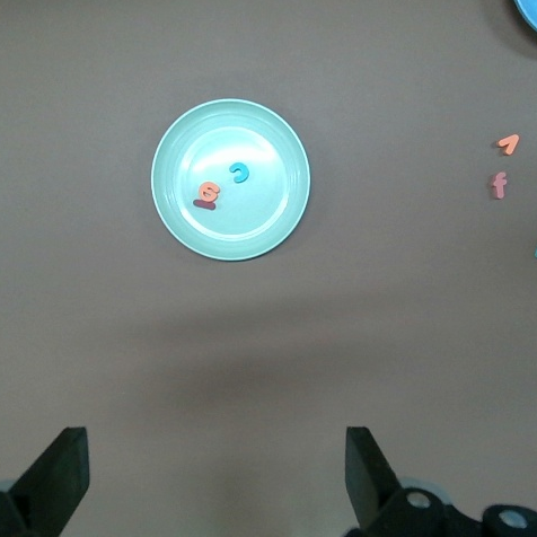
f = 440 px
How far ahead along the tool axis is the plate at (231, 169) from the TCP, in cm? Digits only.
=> 40.9
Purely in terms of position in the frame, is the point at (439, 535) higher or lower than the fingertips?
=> lower
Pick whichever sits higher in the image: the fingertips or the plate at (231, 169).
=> the plate at (231, 169)
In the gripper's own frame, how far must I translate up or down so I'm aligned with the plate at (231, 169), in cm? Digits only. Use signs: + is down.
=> -15.6
